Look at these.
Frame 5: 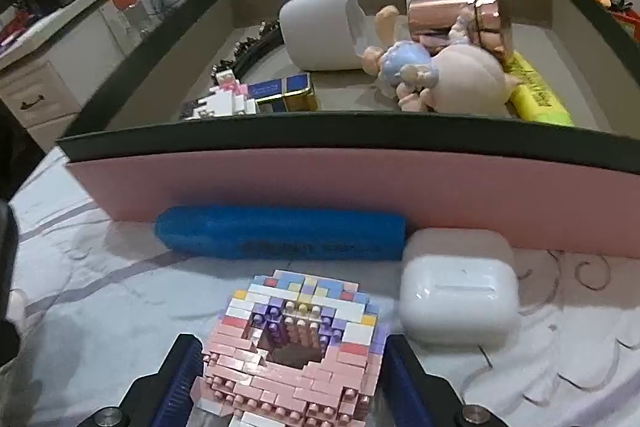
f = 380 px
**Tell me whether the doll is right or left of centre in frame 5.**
right

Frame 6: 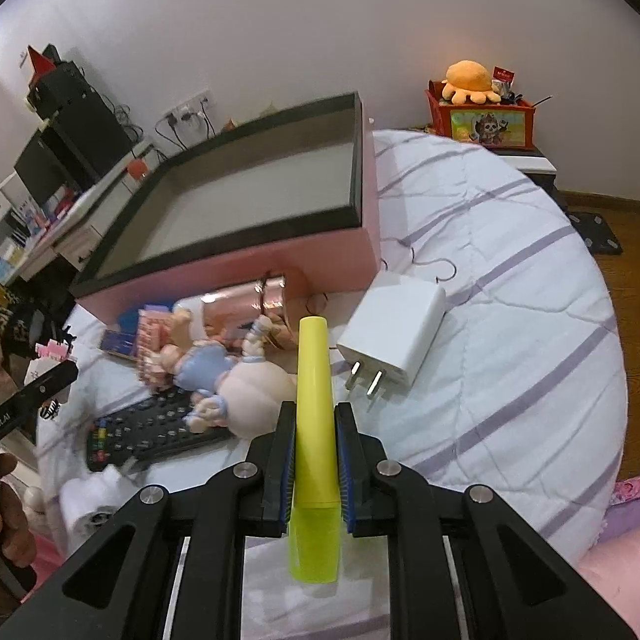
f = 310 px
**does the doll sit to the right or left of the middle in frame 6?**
left

